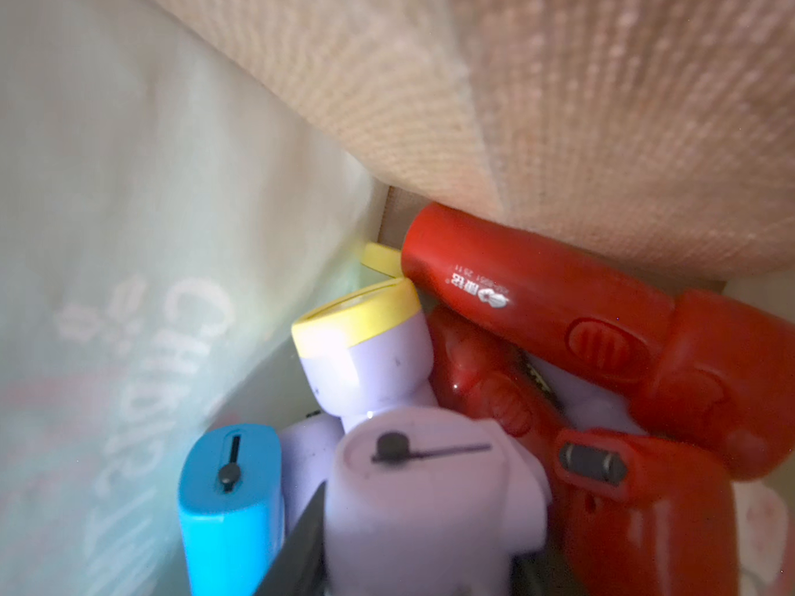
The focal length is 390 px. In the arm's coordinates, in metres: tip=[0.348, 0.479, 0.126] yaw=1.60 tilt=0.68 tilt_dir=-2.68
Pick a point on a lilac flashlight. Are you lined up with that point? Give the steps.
Lilac flashlight: at (420, 493)
Spot straight below the gripper: (420, 503)
Error right in the image ≈ 0.009 m
Error up in the image ≈ 0.012 m
Image right, in the arm's axes = (cos(yaw), sin(yaw)) = (cos(1.60), sin(1.60)) = (-0.029, 1.000)
Image up, in the arm's axes = (-sin(yaw), cos(yaw)) = (-1.000, -0.029)
Move = error right * image right + error up * image up = 0.009 * (-0.029, 1.000) + 0.012 * (-1.000, -0.029) = (-0.012, 0.009) m
Goal = tip + move = (0.348, 0.479) + (-0.012, 0.009) = (0.336, 0.488) m
Length of the move = sqrt((-0.012)^2 + 0.009^2) = 0.015 m
Lined up (within 0.02 m)? 0.015 < 0.02, so yes
